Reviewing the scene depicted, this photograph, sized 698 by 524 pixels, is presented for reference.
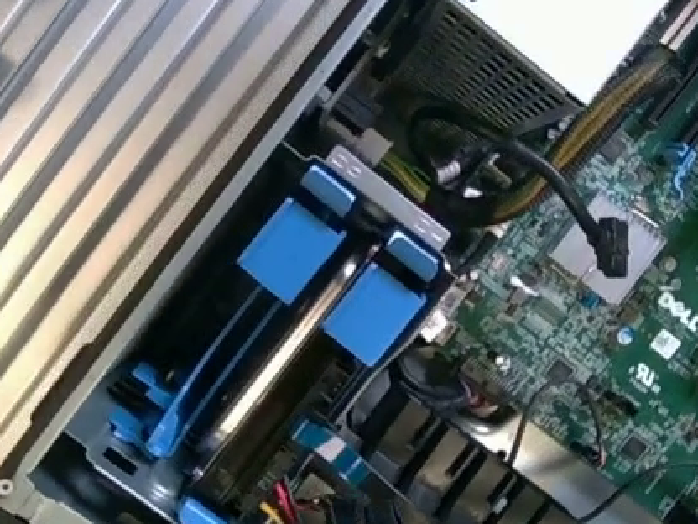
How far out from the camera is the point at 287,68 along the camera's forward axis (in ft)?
1.166

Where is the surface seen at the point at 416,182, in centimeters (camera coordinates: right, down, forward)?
(2.7, -3.2, 27.1)

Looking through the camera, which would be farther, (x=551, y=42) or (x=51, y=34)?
(x=51, y=34)

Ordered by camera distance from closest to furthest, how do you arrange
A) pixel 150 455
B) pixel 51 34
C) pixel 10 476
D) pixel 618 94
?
pixel 10 476 < pixel 150 455 < pixel 618 94 < pixel 51 34

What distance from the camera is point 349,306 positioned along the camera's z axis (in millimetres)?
203

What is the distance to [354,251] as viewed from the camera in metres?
0.209

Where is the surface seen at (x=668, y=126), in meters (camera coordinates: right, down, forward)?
(0.165, -0.070, 0.350)

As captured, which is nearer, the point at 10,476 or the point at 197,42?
the point at 10,476

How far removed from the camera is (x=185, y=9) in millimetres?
348

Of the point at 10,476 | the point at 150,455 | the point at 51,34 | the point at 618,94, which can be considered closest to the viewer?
the point at 10,476

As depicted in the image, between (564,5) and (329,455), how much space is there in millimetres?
148

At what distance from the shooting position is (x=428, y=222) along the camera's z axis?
0.203 meters

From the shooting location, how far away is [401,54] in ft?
0.755

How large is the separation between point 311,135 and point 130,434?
12.0 cm

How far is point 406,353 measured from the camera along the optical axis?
0.361 meters

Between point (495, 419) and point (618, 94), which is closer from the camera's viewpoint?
point (618, 94)

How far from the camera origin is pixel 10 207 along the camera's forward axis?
1.131 feet

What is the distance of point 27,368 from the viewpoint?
0.351 m

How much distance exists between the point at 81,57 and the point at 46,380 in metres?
0.175

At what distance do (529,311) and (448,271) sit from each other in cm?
16.1

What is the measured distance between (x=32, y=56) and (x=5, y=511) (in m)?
0.251

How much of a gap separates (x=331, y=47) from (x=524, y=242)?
0.644ft

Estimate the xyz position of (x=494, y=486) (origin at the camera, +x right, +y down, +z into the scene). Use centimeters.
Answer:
(6.0, 9.3, 27.5)
